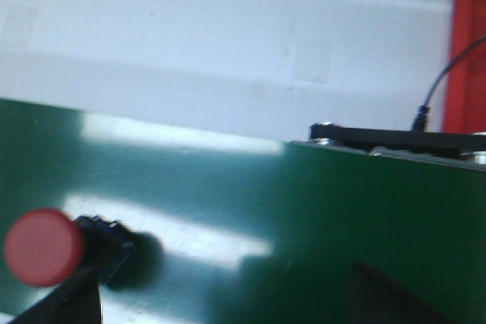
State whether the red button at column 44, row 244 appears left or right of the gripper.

Left

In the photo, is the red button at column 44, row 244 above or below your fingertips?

Above

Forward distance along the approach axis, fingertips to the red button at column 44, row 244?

0.049 meters

